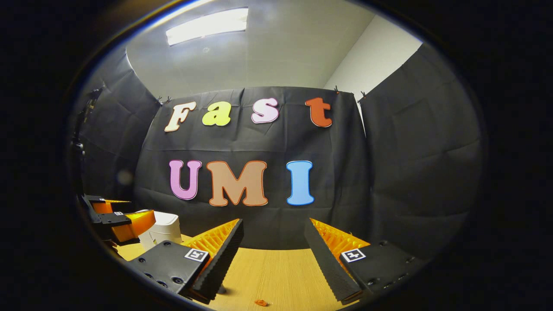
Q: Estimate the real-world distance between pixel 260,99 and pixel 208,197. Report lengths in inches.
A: 33.4
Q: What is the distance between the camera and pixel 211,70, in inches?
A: 58.1
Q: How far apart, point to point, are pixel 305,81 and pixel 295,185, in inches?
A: 82.3
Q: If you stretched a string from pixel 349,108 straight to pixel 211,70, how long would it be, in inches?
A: 76.8
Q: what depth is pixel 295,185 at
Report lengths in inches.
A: 31.0
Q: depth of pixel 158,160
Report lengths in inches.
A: 31.1
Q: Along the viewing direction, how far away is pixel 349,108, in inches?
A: 36.5
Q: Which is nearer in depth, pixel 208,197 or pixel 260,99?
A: pixel 208,197
